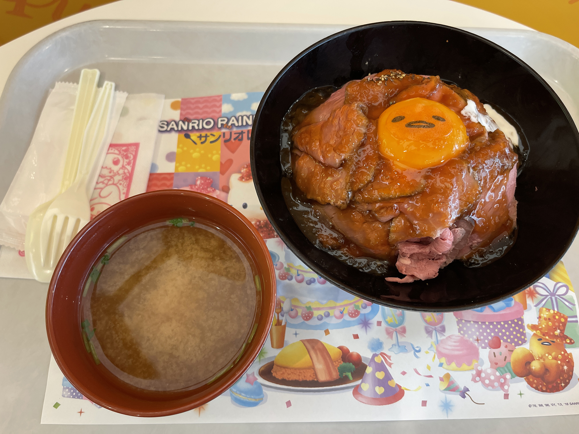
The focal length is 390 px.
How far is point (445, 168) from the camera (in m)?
0.190
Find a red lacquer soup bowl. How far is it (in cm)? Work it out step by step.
Position in the image: (82, 269)
Edges: (72, 384), (234, 209)
Span in pixels = sqrt((234 - 72)**2 + (384 - 209)**2) = 238 px
Physical span ~ 11.2 cm
Depth = focal length * physical span / span in pixels = 390 * 11.2 / 238 = 18.4 cm
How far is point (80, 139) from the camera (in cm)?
24.4
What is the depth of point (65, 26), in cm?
27.3
